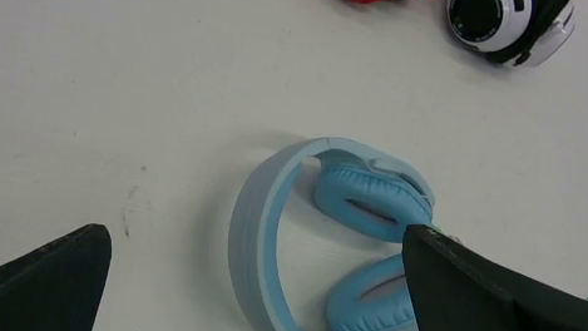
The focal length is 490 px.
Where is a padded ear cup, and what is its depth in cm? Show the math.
Position in the image: (378, 204)
Endpoints: (315, 187), (430, 221)
Apparent span = sqrt((430 - 315)^2 + (221 - 187)^2) = 120 px
Real span ≈ 10.2 cm
Depth = focal length * real span / apparent span = 490 * 10.2 / 120 = 41.6 cm
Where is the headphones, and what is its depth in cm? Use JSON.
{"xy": [509, 13], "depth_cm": 51.6}
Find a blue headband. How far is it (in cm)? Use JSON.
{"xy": [266, 191], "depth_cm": 35.1}
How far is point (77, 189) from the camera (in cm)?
39.0
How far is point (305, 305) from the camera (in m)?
0.445
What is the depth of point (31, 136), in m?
0.385
